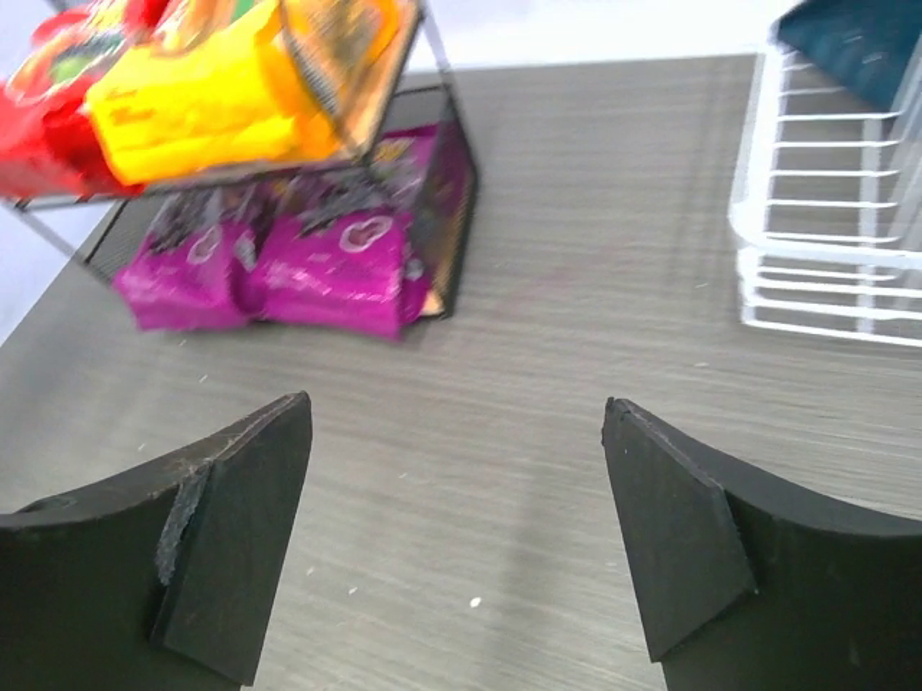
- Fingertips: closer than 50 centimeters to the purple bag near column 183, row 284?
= Yes.
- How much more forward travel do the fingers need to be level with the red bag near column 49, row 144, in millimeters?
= 207
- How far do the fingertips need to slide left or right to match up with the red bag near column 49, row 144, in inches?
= left: 9.2
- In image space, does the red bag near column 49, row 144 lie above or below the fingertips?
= Above.
